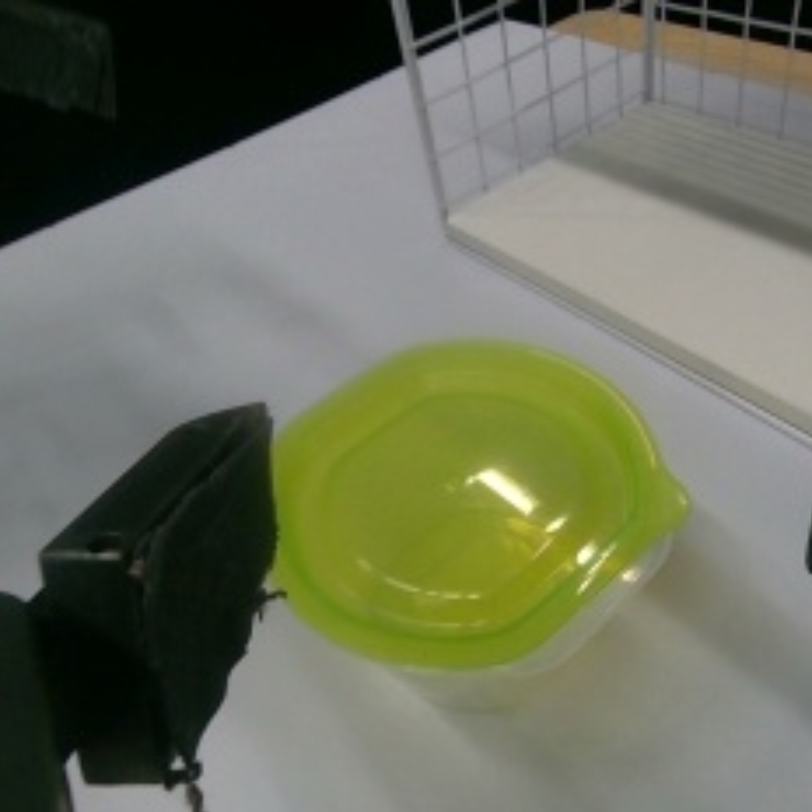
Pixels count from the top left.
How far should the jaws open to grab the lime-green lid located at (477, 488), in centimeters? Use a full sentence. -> In reality, the lime-green lid located at (477, 488) is 9.9 centimeters wide.
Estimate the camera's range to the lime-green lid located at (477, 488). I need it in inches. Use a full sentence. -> The camera sees the lime-green lid located at (477, 488) at a depth of 7.9 inches.
